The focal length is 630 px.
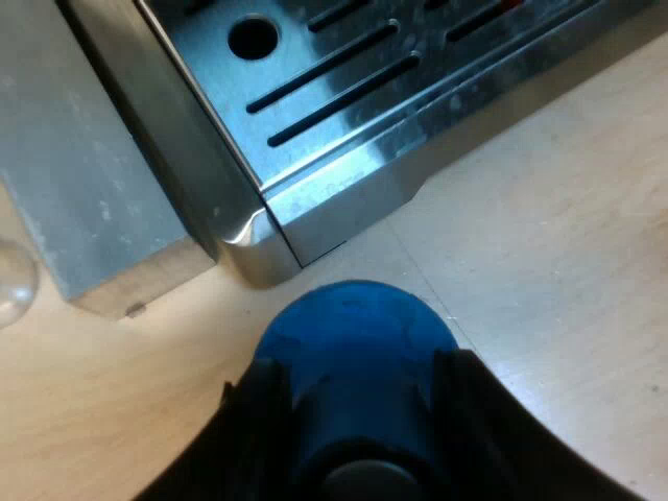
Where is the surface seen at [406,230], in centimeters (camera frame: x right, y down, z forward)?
(2.9, -1.7, 28.9)

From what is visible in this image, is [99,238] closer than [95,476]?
Yes

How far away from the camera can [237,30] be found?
0.812 ft

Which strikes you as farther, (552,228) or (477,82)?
(552,228)

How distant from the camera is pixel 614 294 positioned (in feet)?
0.925

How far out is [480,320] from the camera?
0.280 metres

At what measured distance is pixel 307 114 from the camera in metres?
0.239

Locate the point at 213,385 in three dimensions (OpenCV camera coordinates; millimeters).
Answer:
(-56, 52, 275)

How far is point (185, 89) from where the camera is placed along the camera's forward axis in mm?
244

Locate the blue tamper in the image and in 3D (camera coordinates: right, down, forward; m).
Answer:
[350,334], at (0.002, 0.015, 0.136)

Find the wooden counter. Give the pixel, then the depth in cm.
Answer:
[543, 261], 28.5 cm

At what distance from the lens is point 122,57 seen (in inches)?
9.86

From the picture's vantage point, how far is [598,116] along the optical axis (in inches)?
11.78

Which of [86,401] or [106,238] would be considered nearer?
[106,238]

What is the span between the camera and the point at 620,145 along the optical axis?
29.6cm

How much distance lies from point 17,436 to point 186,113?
156mm

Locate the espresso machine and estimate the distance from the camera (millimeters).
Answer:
(344, 104), 241 millimeters

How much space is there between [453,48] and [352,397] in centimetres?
18.0

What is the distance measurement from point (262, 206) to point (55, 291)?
116mm
